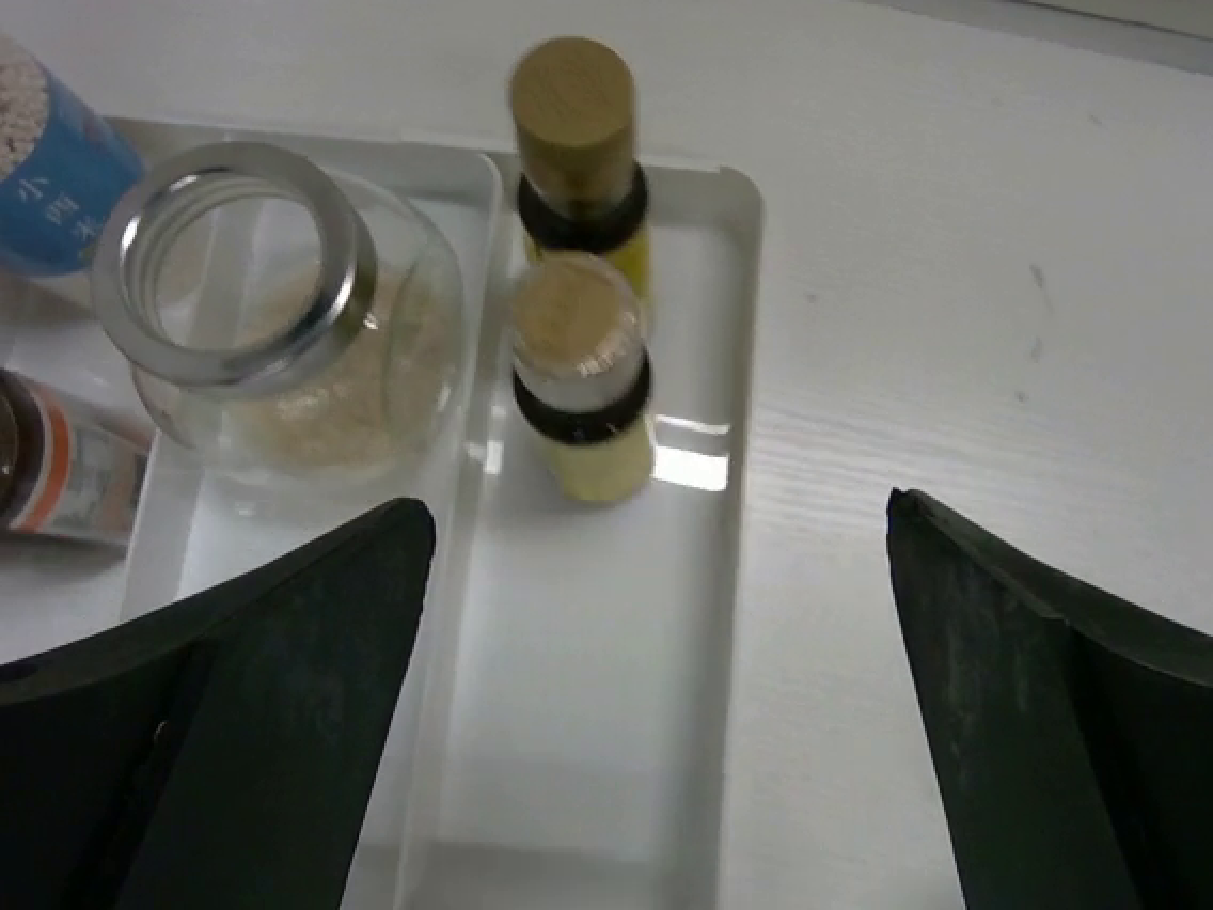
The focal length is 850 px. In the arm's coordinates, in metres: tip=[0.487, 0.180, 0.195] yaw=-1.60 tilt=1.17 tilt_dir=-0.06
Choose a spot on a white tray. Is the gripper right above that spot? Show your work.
White tray: pixel (552, 765)
Spot straight below the gripper: (643, 591)
Error right in the image ≈ -0.031 m
Error up in the image ≈ -0.059 m
Image right, in the arm's axes = (cos(yaw), sin(yaw)) = (cos(-1.60), sin(-1.60)) = (-0.029, -1.000)
Image up, in the arm's axes = (-sin(yaw), cos(yaw)) = (1.000, -0.029)
Move = error right × image right + error up × image up = -0.031 × (-0.029, -1.000) + (-0.059) × (1.000, -0.029) = (-0.058, 0.033) m
Target = tip + move = (0.487, 0.180) + (-0.058, 0.033) = (0.429, 0.213) m
Length of the move = √((-0.058)² + 0.033²) = 0.067 m
Lined up (within 0.02 m)? 0.067 ≥ 0.02, so no
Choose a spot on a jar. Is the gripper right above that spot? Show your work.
Jar: pixel (310, 374)
Spot straight below the gripper: (643, 591)
Error right in the image ≈ -0.089 m
Error up in the image ≈ 0.047 m
Image right, in the arm's axes = (cos(yaw), sin(yaw)) = (cos(-1.60), sin(-1.60)) = (-0.029, -1.000)
Image up, in the arm's axes = (-sin(yaw), cos(yaw)) = (1.000, -0.029)
Move = error right × image right + error up × image up = -0.089 × (-0.029, -1.000) + 0.047 × (1.000, -0.029) = (0.050, 0.088) m
Target = tip + move = (0.487, 0.180) + (0.050, 0.088) = (0.537, 0.268) m
Length of the move = √(0.050² + 0.088²) = 0.101 m
Lined up (within 0.02 m)? 0.101 ≥ 0.02, so no
